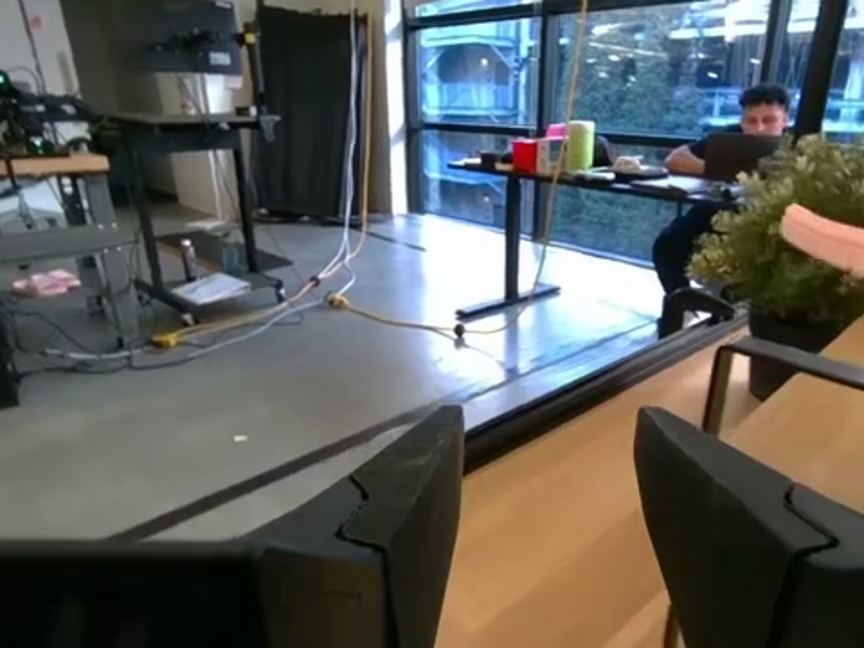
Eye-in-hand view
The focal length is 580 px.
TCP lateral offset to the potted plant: 9 inches right
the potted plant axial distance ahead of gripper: 14 inches
